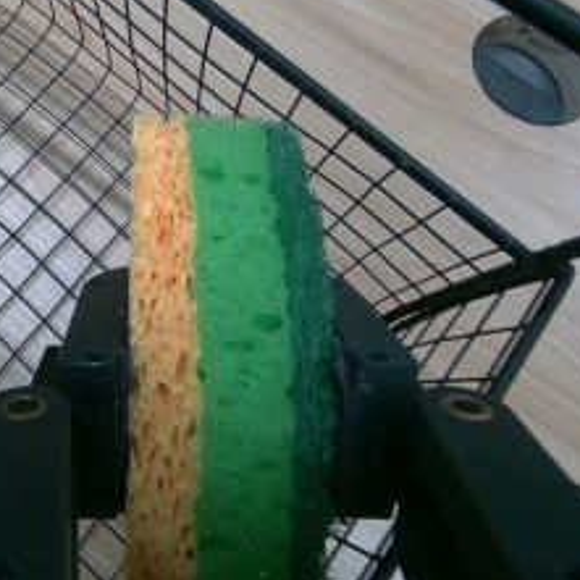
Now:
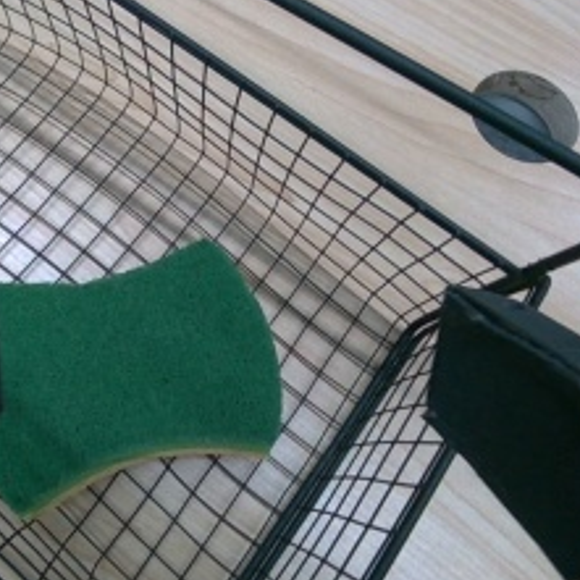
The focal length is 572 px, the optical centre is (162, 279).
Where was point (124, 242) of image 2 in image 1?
[35, 200]
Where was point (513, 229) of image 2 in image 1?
[512, 204]
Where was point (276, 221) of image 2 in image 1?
hidden
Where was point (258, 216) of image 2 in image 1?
hidden
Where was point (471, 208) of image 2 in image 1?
[464, 177]
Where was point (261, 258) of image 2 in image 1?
hidden
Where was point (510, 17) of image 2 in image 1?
out of view
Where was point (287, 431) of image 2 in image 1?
hidden
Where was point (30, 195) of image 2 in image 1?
out of view
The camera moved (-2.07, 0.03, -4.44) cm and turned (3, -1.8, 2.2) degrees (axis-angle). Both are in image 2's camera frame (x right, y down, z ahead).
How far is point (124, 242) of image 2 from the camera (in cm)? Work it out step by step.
In image 1: (35, 200)
Lens distortion: small
Corrected for the turn = (35, 200) rotated by (-3, 1.8, -2.2) degrees = (52, 235)
Shift in x = 52 − 124 = -72 px
Pixels from centre = 52 − 162 = -110 px
Depth = (focal length × move right − pixels from centre × move ahead) / shift = (572 × (-2.07) − (-110) × (-4.44)) / (-72) = (-1184.04 − 488.4) / (-72) = -1672.44 / (-72) = 23.2 cm
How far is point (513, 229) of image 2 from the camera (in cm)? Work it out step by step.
In image 1: (512, 204)
Lens distortion: small
Corrected for the turn = (512, 204) rotated by (-3, 1.8, -2.2) degrees = (532, 219)
Shift in x = 532 − 513 = 19 px
Pixels from centre = 532 − 162 = 370 px
Depth = (focal length × move right − pixels from centre × move ahead) / shift = (572 × (-2.07) − 370 × (-4.44)) / 19 = (-1184.04 − (-1642.8)) / 19 = 458.76 / 19 = 24.1 cm
